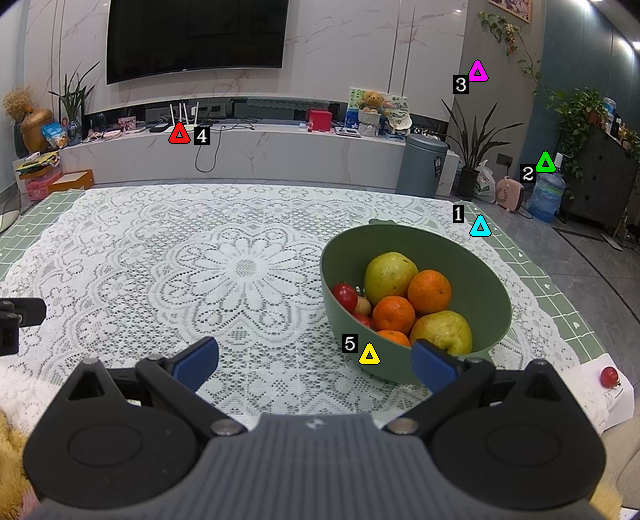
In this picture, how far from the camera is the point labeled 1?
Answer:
~23.5 inches
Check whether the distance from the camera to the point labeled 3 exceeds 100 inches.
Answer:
no
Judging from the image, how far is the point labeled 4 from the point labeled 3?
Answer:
~81.5 inches
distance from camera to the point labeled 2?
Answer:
~76.7 inches
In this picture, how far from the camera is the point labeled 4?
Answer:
~60.7 inches
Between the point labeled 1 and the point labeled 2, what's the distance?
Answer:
~90.6 inches
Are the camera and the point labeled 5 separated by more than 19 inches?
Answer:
no
